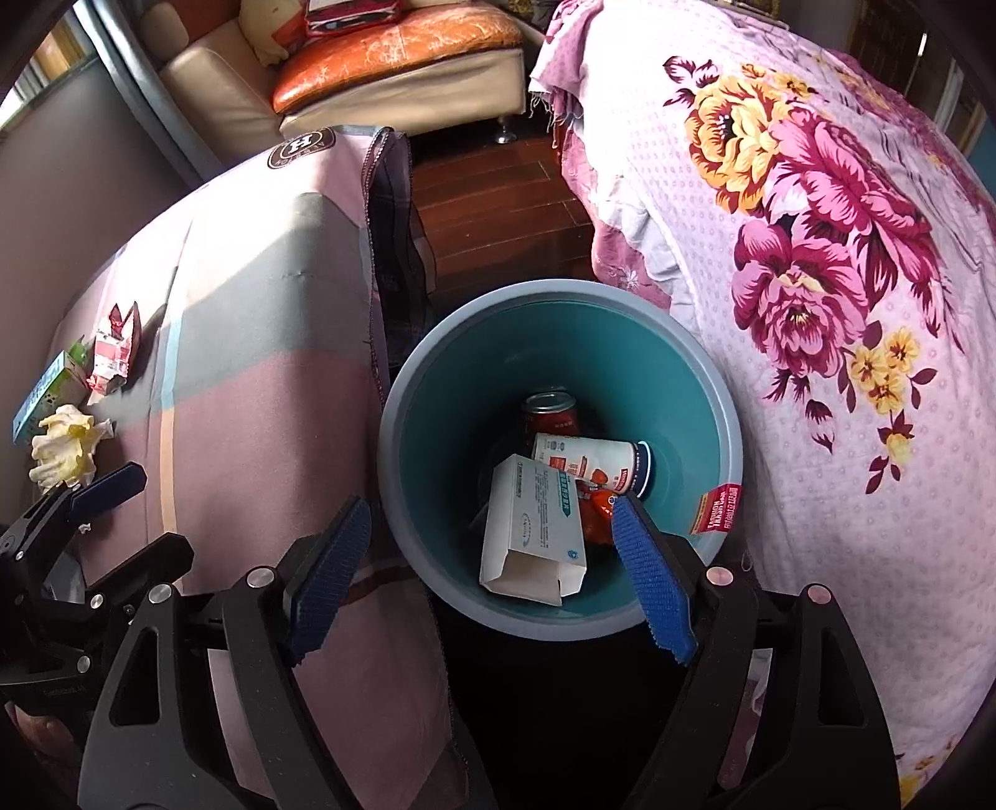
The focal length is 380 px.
**If you stretched a string from the red can @ <551, 411> straight to the teal bin @ <429, 399>, how long would it be?**
~14.2 cm

**Before I pick it up, is the white-and-red can @ <591, 464> wider than 2.1 cm?**
Yes.

**Measure the white-and-red can @ <591, 464> to the white medicine box @ <535, 529>, straight line.**
Close to 10.4 cm.

